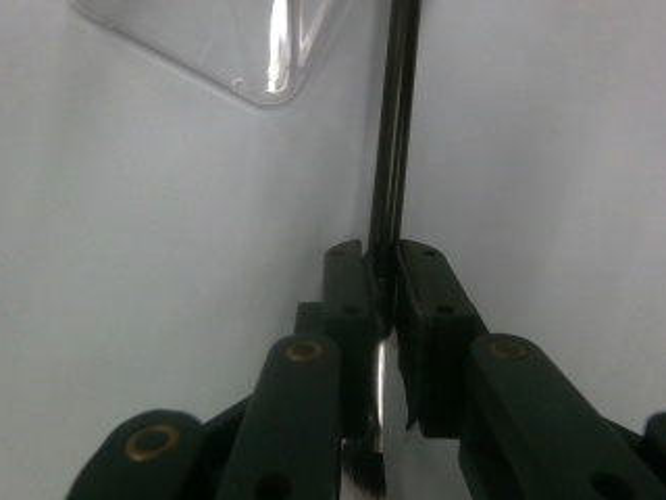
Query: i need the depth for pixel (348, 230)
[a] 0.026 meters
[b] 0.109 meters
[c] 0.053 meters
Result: [b] 0.109 meters
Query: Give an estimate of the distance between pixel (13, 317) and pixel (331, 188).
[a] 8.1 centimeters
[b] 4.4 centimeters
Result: [a] 8.1 centimeters
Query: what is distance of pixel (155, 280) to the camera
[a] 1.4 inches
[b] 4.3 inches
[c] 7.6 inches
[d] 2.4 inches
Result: [b] 4.3 inches
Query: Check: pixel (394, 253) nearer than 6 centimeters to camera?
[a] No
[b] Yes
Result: [a] No
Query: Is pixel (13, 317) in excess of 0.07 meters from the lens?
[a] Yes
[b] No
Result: [a] Yes
